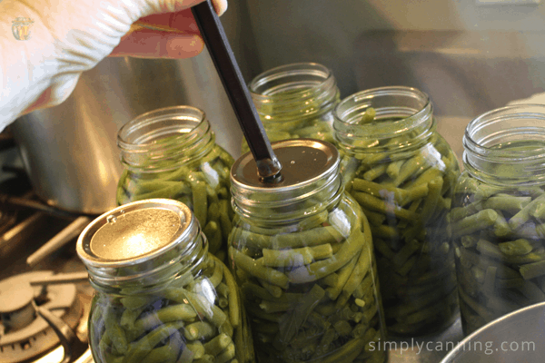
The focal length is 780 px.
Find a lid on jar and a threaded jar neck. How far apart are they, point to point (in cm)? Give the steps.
Lid on jar: pixel (136, 238), depth ≈ 45.0 cm
Threaded jar neck: pixel (295, 187), depth ≈ 44.8 cm
Difference across the image ≈ 9.7 cm
Depth difference = 45.0 - 44.8 = 0.2 cm
Distance = √(difference across the image² + depth difference²) = √(9.7² + 0.2²) = 9.7 cm
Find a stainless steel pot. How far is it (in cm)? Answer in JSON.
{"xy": [96, 122], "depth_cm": 72.1}
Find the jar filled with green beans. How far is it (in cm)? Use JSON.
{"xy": [402, 202], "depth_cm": 51.1}
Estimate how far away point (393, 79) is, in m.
0.649
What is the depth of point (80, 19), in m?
0.464
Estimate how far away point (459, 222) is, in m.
0.491
